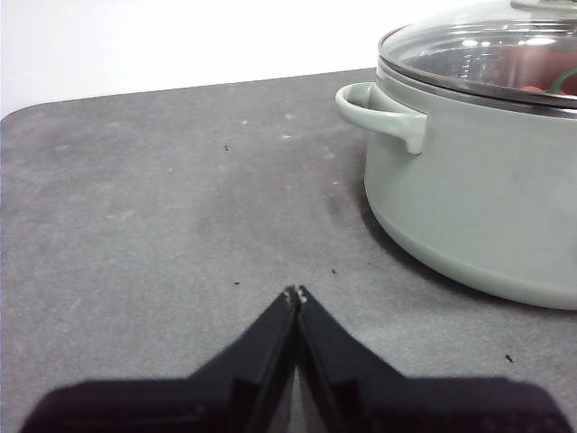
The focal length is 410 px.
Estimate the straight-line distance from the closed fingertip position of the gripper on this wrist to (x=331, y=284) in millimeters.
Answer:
171

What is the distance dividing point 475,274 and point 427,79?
125 mm

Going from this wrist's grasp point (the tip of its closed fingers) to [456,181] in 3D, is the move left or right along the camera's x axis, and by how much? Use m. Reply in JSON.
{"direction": "right", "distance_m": 0.095}

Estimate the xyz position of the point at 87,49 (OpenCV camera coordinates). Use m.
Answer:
(-0.332, -0.269, 0.659)

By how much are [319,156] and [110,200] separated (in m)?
0.23

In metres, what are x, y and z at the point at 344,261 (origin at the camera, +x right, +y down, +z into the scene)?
(0.039, 0.035, 0.320)

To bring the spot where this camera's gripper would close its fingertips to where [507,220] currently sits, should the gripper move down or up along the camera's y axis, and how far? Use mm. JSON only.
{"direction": "up", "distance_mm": 25}

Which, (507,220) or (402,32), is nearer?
(507,220)

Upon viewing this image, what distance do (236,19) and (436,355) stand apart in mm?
630

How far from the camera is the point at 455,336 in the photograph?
0.26 m

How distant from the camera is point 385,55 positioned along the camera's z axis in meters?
0.28

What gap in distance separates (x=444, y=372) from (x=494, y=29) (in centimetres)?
29.6

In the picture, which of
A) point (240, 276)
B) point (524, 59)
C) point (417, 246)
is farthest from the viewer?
point (524, 59)

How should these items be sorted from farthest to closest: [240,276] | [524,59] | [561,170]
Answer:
[524,59] > [240,276] > [561,170]

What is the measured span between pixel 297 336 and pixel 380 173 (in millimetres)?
212

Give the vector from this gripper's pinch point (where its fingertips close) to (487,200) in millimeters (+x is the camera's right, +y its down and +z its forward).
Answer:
(109, -36, 100)

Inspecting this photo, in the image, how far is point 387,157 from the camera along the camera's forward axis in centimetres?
28.8

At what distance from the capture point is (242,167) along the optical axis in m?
0.46

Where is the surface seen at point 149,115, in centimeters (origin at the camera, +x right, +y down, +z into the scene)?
(-21.8, -15.1, 61.4)

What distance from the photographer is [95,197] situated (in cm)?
42.0

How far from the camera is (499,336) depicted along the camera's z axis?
0.25 meters

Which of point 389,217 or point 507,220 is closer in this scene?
point 507,220

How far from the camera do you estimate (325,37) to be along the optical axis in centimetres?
73.6

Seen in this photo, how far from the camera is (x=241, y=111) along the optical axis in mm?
613

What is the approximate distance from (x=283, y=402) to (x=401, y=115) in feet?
0.62

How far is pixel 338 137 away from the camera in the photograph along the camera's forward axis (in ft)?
1.69

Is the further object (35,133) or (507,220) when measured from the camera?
(35,133)
